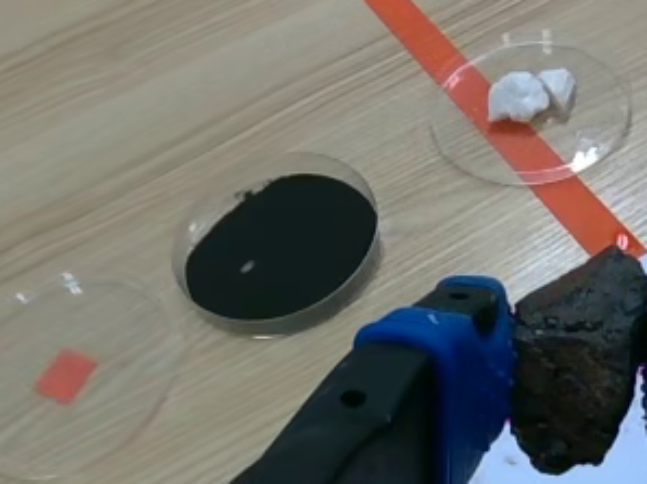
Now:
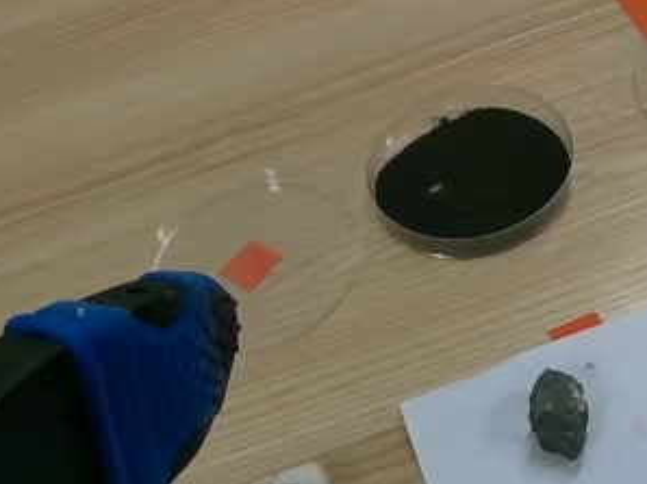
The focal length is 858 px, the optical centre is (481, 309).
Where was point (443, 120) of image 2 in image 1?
[247, 194]
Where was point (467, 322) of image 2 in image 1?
[296, 401]
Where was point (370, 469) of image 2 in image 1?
out of view
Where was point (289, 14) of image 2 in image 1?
[75, 101]
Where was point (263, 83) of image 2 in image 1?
[56, 179]
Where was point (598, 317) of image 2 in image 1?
hidden
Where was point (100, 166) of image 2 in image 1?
out of view
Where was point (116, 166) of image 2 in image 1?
out of view
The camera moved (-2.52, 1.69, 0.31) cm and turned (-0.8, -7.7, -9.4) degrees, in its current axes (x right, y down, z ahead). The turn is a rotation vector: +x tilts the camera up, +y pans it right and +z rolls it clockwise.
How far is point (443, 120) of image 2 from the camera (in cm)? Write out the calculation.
Match in image 1: (247, 194)
Lens distortion: small
With the camera's turn undone = (247, 194) rotated by (0.8, 7.7, 9.4) degrees = (388, 158)
Disparity in x = 388 - 443 = -55 px
Pixels from centre = 388 - 481 = -93 px
Depth = (focal length * move right - pixels from centre * move ahead) / disparity = (858 * (-2.52) - (-93) * 0.31) / (-55) = (-2162.16 - (-28.83)) / (-55) = -2133.33 / (-55) = 38.8 cm
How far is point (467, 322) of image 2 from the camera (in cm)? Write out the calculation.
Match in image 1: (296, 401)
Lens distortion: small
With the camera's turn undone = (296, 401) rotated by (0.8, 7.7, 9.4) degrees = (402, 366)
Disparity in x = 402 - 467 = -65 px
Pixels from centre = 402 - 481 = -79 px
Depth = (focal length * move right - pixels from centre * move ahead) / disparity = (858 * (-2.52) - (-79) * 0.31) / (-65) = (-2162.16 - (-24.49)) / (-65) = -2137.67 / (-65) = 32.9 cm
